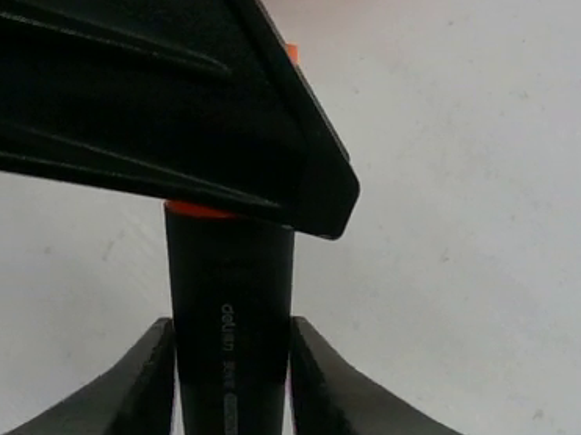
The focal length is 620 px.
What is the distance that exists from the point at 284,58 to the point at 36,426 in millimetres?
69

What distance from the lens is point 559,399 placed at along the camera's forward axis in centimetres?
35.5

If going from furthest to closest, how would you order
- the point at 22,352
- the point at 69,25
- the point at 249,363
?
the point at 22,352 → the point at 249,363 → the point at 69,25

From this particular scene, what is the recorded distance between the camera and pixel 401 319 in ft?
1.21

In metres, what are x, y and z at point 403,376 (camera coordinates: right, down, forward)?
(0.064, 0.091, 0.355)

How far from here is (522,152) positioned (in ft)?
1.37

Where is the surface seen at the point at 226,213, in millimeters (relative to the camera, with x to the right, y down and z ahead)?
(-13, -1, 121)

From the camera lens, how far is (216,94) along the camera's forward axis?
104 mm

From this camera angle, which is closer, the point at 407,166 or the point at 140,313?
the point at 140,313

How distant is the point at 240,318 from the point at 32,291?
27.1cm

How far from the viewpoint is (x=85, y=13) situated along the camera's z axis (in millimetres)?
97

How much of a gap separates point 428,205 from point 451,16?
0.15m

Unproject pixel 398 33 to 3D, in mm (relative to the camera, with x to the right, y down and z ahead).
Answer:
(76, -131, 452)

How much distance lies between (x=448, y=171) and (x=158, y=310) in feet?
0.67

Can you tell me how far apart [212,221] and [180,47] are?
0.118 feet

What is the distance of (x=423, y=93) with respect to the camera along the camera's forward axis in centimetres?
43.3

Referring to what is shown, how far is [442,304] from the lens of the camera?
37.4cm

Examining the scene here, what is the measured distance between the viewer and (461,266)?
1.259 ft

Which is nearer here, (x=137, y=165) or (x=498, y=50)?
(x=137, y=165)

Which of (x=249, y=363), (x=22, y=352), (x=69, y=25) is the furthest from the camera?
(x=22, y=352)

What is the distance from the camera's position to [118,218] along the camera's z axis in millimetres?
384

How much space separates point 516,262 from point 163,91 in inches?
12.96
